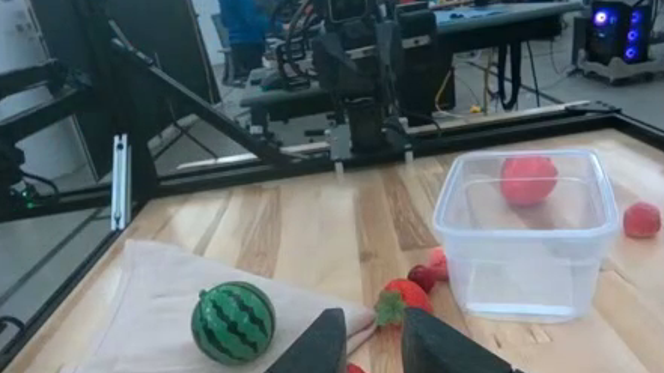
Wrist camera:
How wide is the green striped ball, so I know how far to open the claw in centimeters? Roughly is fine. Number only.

6

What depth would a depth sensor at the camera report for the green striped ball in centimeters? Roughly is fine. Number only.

35

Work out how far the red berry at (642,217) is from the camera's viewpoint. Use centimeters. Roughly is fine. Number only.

45

